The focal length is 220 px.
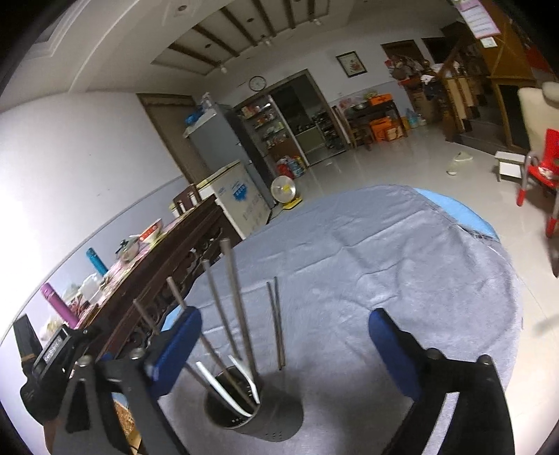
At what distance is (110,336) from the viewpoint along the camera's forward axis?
1.352ft

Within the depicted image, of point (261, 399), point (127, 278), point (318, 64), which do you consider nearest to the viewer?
point (261, 399)

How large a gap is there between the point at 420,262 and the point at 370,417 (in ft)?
0.877

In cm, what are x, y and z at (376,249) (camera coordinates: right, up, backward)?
(19.4, -0.4, -41.8)

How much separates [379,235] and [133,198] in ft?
6.729

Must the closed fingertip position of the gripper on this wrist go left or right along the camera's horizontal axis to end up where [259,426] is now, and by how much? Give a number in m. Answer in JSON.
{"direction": "left", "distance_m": 0.026}

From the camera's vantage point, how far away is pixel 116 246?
1.339 m

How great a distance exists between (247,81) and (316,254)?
4685mm

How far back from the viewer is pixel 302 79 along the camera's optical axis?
3.580 metres

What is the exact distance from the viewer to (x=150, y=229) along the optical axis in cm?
85.2

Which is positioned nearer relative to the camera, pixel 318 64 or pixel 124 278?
pixel 124 278

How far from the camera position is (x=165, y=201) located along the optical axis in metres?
2.023

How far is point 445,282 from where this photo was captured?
0.861ft

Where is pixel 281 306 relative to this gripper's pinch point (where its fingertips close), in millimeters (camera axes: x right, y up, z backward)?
(-4, -86, -300)

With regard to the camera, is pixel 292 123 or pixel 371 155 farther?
pixel 292 123

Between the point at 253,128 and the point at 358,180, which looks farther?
the point at 253,128

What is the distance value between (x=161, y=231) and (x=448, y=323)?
1.134m

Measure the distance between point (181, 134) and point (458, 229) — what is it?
331.8 cm

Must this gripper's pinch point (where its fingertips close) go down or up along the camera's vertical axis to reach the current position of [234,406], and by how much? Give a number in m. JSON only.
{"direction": "down", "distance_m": 0.147}

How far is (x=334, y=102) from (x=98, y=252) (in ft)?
15.288

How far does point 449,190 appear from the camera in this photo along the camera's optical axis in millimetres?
1392

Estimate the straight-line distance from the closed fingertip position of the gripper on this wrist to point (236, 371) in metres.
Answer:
0.154

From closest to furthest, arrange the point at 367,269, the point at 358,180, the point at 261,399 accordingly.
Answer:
1. the point at 261,399
2. the point at 367,269
3. the point at 358,180

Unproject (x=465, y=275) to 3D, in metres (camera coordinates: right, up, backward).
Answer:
(0.288, -0.044, -0.246)

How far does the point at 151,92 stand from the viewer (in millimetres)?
2126

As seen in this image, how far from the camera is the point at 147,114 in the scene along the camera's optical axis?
2.015m

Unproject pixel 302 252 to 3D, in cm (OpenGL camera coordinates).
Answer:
(5.0, -1.4, -55.7)
